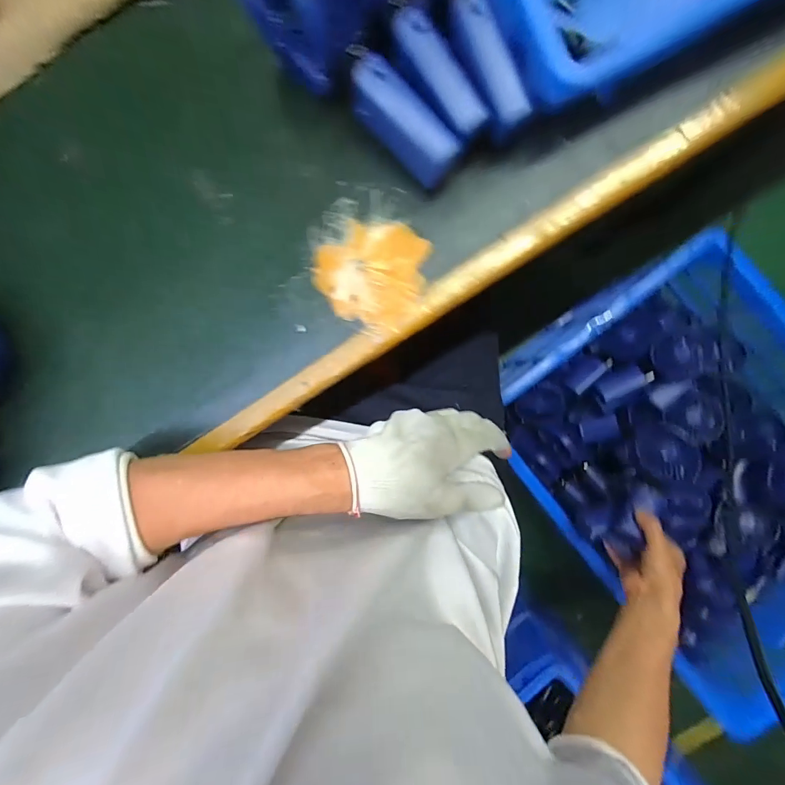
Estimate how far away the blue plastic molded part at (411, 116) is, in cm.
27.2
